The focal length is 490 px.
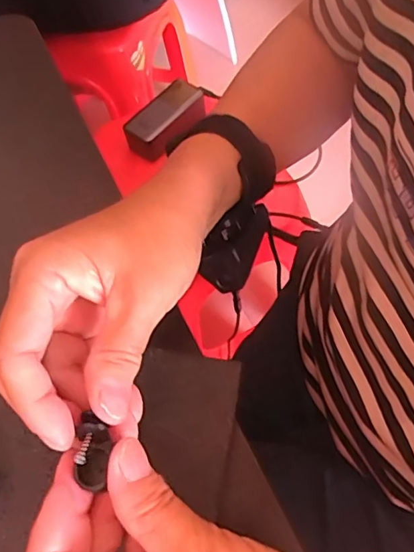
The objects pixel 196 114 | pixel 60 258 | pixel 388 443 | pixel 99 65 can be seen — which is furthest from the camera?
pixel 99 65

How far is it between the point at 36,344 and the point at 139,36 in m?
0.864

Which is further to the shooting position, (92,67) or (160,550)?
(92,67)

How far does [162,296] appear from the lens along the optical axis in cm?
22.1

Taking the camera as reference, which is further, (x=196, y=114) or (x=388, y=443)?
(x=196, y=114)

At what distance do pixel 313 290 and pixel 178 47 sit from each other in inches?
36.11

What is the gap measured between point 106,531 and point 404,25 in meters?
0.278

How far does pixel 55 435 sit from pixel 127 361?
0.129ft

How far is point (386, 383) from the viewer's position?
31.5 centimetres

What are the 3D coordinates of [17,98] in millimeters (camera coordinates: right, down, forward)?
(-181, -170, 467)

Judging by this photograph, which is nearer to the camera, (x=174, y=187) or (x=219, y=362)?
(x=174, y=187)

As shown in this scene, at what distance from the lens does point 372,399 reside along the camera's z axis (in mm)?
325

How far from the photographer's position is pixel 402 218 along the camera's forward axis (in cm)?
26.7

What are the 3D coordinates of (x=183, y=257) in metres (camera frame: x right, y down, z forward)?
(-0.011, -0.009, 0.229)

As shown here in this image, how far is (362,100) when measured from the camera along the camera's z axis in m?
0.291

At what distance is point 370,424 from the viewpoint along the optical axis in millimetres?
328

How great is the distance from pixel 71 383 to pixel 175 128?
1.847 ft

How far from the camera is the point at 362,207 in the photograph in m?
0.321

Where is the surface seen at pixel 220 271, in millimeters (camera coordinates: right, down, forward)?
(9, -3, 315)

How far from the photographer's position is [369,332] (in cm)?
32.4

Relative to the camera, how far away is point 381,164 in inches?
11.27

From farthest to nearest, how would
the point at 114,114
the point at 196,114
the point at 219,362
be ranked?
the point at 114,114 → the point at 196,114 → the point at 219,362

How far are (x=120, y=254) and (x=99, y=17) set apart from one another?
792 mm
